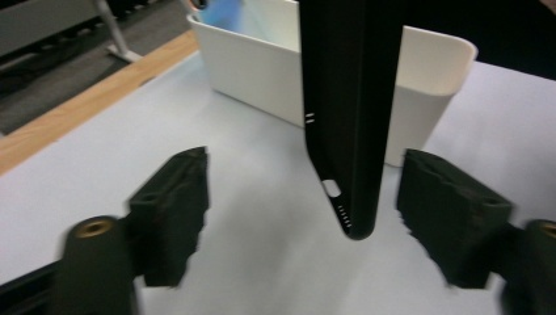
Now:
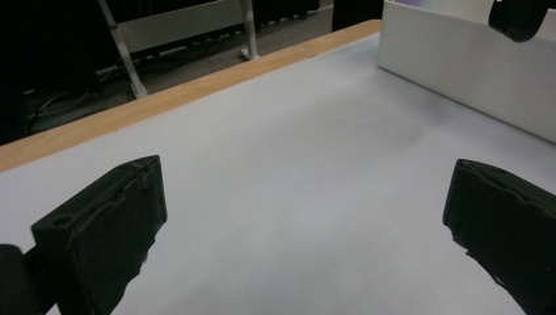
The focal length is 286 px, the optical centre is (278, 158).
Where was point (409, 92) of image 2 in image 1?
[246, 120]
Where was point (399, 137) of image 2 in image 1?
[232, 193]
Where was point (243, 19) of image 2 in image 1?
[96, 10]
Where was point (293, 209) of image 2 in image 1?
out of view
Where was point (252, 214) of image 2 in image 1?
out of view
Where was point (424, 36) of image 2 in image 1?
[240, 59]
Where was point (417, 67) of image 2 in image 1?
[248, 90]
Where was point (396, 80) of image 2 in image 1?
[233, 105]
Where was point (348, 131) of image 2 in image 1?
hidden
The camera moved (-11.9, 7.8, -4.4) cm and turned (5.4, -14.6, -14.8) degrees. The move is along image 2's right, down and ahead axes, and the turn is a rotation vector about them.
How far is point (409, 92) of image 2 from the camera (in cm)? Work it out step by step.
Match in image 1: (246, 120)
Lens distortion: small
Without the rotation = (246, 120) rotated by (-5.4, 14.6, 14.8) degrees = (326, 149)
Parallax in x = 326 - 409 = -83 px
Pixels from centre = 326 - 278 = 48 px
Depth = (focal length · move right - pixels from centre · move ahead) / parallax = (286 · (-11.9) - 48 · (-4.4)) / (-83) = (-3403.4 - (-211.2)) / (-83) = -3192.2 / (-83) = 38.5 cm
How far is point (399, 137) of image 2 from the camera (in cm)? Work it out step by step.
Match in image 1: (232, 193)
Lens distortion: small
Without the rotation = (232, 193) rotated by (-5.4, 14.6, 14.8) degrees = (294, 216)
Parallax in x = 294 - 399 = -105 px
Pixels from centre = 294 - 278 = 16 px
Depth = (focal length · move right - pixels from centre · move ahead) / parallax = (286 · (-11.9) - 16 · (-4.4)) / (-105) = (-3403.4 - (-70.4)) / (-105) = -3333 / (-105) = 31.7 cm
